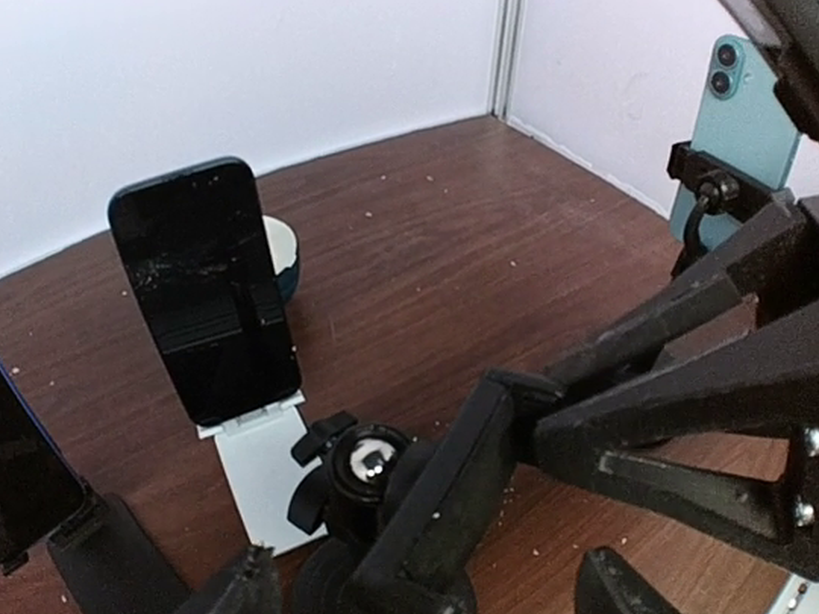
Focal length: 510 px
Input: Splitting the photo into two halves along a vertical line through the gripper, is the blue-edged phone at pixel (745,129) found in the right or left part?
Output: right
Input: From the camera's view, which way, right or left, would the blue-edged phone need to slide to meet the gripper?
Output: left
